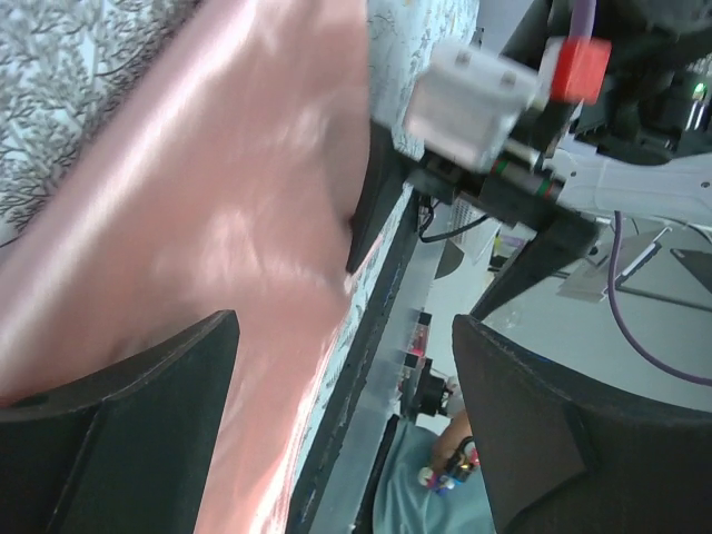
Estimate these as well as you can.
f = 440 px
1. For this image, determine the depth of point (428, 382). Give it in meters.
Maybe 1.197 meters.
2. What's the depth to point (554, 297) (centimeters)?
296.6 centimeters, roughly.
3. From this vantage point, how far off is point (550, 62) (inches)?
About 6.5 inches from the camera.
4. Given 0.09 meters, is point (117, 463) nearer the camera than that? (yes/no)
Yes
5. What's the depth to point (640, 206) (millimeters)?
455 millimeters, roughly.
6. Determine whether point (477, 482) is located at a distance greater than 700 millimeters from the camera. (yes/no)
Yes
